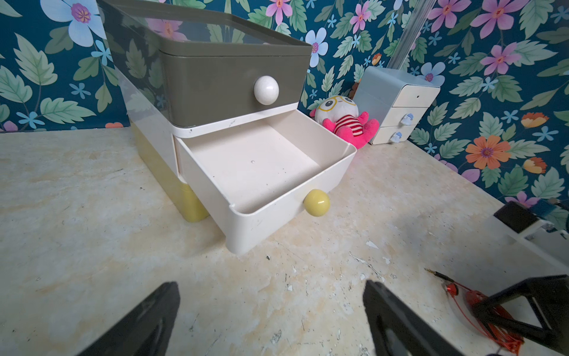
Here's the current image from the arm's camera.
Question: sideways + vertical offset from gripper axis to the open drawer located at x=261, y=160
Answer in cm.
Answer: left 2.1, down 2.4

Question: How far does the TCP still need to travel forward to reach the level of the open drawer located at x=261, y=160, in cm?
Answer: 21.6

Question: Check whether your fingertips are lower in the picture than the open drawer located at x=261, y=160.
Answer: yes

